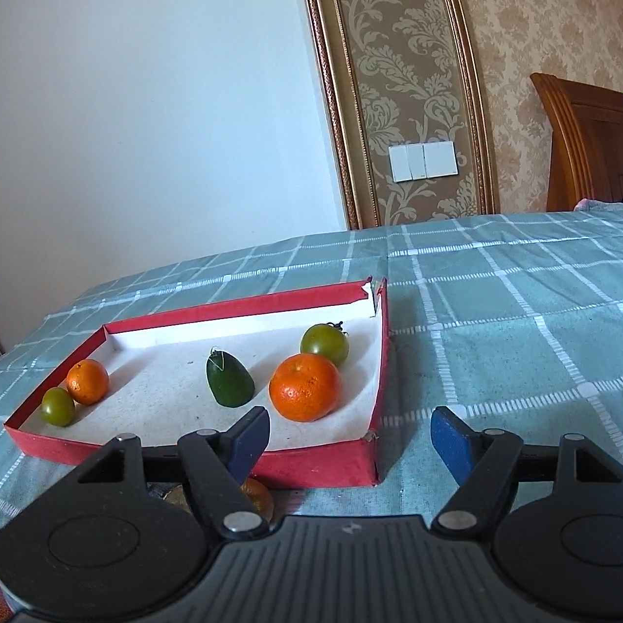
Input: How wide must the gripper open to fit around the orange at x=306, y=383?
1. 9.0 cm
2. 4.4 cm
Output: 2
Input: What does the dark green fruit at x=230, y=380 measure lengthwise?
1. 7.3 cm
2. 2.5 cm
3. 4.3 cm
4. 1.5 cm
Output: 3
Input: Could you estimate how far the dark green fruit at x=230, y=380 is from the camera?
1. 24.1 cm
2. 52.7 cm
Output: 1
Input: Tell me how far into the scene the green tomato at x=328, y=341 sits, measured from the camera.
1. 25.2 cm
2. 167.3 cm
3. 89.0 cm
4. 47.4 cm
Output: 1
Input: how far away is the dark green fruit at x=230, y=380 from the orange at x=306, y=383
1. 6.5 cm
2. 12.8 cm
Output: 1
